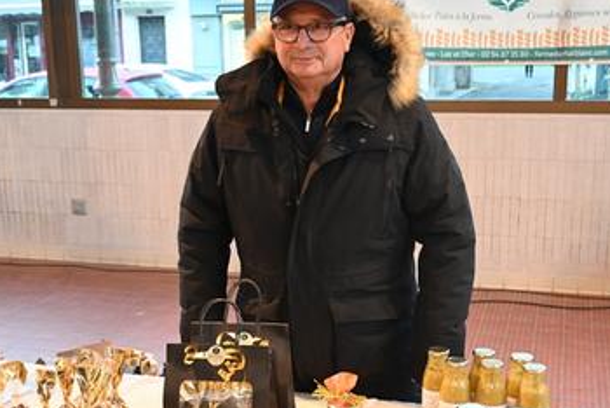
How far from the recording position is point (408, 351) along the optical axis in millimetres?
2062

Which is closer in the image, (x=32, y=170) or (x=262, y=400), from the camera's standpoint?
(x=262, y=400)

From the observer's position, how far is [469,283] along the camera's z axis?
6.57 ft

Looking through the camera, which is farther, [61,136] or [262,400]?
[61,136]

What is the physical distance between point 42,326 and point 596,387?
2.92m

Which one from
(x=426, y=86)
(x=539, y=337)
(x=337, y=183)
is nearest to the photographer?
(x=337, y=183)

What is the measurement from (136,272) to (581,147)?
3010 mm

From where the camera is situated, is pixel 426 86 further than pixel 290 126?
Yes

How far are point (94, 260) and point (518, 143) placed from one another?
3025 mm

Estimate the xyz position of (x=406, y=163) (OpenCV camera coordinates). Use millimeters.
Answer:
(237, -93, 1974)

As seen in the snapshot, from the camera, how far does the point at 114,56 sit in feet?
19.3

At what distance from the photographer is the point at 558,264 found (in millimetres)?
5158

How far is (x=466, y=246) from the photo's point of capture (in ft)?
6.57

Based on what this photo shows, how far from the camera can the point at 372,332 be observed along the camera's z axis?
2.00 meters

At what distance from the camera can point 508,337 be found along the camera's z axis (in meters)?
4.39

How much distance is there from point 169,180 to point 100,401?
13.6 ft

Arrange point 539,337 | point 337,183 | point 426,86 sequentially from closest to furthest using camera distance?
1. point 337,183
2. point 539,337
3. point 426,86

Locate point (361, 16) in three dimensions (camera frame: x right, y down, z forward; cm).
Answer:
(13, -43, 201)

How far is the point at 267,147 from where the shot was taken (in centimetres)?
200

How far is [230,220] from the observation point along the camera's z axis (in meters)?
2.11

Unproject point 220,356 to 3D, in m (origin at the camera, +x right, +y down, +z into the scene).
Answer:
(-0.15, 0.28, 1.53)

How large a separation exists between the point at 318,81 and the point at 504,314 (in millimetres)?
3183

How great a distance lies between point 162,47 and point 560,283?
3.02 metres
